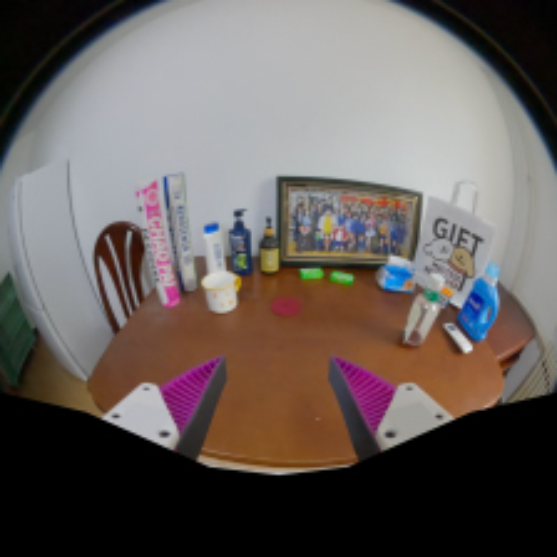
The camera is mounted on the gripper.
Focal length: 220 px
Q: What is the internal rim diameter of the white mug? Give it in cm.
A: Approx. 8.7 centimetres
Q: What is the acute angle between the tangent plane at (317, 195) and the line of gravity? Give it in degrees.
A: Approx. 11°
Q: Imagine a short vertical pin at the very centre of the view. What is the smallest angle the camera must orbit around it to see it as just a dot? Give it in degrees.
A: Approx. 59°
